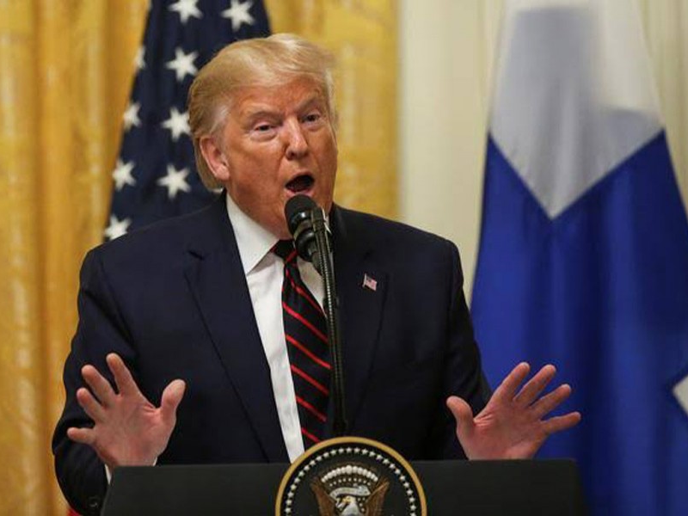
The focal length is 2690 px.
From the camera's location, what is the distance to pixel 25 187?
28.5 ft

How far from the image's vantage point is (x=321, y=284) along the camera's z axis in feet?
19.9

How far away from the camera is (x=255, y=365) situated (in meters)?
5.69

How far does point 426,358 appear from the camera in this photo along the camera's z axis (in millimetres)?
5961

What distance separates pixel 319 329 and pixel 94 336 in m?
0.49

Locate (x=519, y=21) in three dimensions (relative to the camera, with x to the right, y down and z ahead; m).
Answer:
(0.53, -0.72, 8.17)

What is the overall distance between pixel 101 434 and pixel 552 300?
3507mm

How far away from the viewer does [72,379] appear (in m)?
5.76

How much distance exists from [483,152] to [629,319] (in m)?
1.41

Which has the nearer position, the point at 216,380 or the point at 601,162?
the point at 216,380

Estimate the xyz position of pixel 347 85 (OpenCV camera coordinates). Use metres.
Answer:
(0.01, -0.58, 9.02)

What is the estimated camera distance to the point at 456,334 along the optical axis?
6.15 metres

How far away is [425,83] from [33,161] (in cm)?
145

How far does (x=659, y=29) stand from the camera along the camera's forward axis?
9.17 metres

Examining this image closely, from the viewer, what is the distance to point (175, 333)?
5.78 metres

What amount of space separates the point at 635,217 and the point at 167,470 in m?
4.36

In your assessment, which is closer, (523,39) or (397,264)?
(397,264)

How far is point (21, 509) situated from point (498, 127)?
6.40ft

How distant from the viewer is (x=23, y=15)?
879 cm

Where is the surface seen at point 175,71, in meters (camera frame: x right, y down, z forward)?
(-0.55, -0.61, 8.88)
